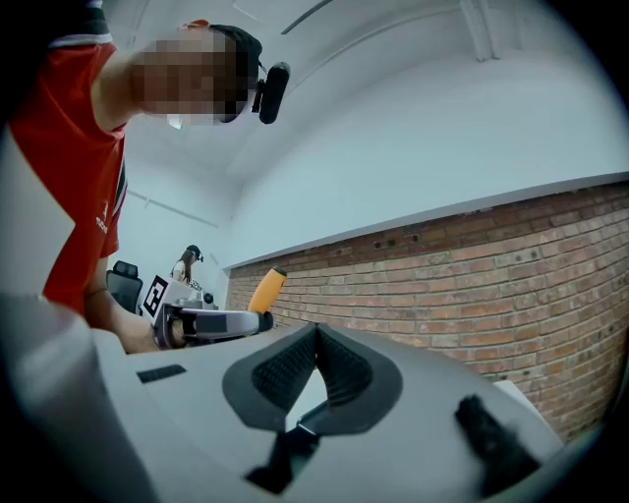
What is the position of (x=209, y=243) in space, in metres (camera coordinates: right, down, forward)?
(-1.738, -0.148, 2.135)

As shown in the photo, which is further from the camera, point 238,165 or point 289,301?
point 238,165

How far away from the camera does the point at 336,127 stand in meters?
1.154

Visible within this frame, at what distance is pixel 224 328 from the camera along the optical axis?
0.137m

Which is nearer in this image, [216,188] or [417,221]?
[417,221]

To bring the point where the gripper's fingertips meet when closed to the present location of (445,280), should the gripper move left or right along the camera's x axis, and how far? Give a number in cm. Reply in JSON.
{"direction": "right", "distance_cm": 55.5}

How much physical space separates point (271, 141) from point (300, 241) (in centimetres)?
190.0

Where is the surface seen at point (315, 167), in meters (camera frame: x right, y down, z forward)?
(0.000, -0.708, 1.143)

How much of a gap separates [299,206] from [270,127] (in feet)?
5.174

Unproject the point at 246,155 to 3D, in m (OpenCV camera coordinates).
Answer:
(-1.165, -1.615, 2.098)

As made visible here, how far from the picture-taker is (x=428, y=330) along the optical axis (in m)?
0.490

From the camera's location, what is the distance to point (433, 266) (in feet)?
1.815

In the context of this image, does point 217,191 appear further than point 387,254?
Yes

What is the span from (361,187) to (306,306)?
0.830 meters

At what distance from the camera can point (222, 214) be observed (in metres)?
2.362

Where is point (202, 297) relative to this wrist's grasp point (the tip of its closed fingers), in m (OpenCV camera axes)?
(-0.168, 0.017, 0.087)

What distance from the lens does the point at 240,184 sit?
8.850 ft

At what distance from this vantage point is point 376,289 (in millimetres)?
703

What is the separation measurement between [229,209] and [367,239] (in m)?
2.602

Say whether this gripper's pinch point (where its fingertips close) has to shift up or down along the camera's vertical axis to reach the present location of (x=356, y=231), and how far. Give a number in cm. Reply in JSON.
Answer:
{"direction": "up", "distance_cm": 16.2}

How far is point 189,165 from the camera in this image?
199.1 cm

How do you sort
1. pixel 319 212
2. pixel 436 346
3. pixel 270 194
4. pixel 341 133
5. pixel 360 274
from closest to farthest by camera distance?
pixel 436 346, pixel 360 274, pixel 319 212, pixel 341 133, pixel 270 194

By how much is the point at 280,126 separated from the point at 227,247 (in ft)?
6.541

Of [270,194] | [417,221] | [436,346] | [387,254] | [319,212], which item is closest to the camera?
[436,346]

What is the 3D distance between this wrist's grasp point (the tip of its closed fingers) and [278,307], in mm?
1191

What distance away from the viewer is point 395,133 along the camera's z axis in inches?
27.81

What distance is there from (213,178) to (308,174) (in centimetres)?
229.0
